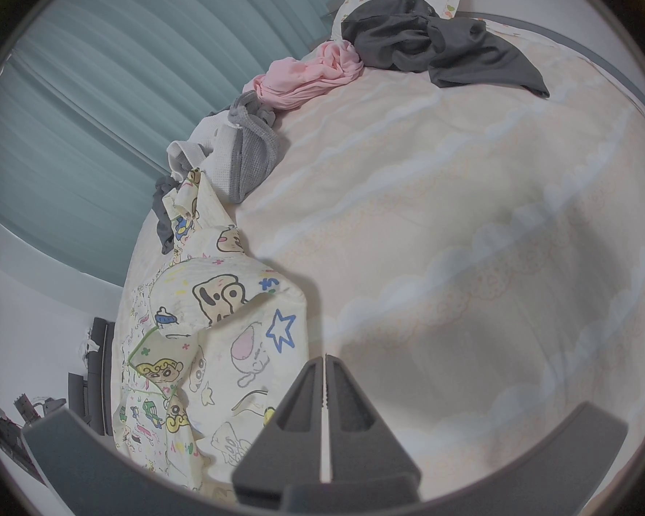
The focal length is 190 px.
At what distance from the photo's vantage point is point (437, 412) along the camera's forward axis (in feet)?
0.208

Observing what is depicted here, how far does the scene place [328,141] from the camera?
186 millimetres

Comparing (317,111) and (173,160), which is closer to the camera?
(317,111)

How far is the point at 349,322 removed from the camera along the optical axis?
10.3cm

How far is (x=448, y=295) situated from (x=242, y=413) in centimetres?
15.2

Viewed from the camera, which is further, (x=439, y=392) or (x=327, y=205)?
(x=327, y=205)

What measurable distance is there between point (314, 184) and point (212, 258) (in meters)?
0.108

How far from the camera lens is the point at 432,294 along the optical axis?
8.7 cm

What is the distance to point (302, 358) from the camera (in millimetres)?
103

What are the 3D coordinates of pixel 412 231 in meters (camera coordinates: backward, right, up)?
(-0.105, 0.053, 0.016)

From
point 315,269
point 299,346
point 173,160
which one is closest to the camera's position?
point 299,346

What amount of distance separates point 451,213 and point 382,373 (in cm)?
9.6

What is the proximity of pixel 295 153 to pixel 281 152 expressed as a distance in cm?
3.2

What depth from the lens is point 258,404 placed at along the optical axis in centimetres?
10.1

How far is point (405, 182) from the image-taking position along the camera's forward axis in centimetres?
11.9

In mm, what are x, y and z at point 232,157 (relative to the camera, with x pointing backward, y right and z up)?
(-196, -107, 121)

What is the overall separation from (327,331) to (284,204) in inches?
4.91

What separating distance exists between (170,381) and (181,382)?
0.075ft

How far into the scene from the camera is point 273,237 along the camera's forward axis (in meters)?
0.162

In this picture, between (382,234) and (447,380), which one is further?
(382,234)

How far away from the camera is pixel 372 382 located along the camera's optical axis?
0.084 metres

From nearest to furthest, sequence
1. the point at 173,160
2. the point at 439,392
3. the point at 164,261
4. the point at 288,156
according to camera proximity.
the point at 439,392
the point at 288,156
the point at 173,160
the point at 164,261

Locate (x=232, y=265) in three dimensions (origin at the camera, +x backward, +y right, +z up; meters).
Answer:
(-0.122, -0.062, -0.005)
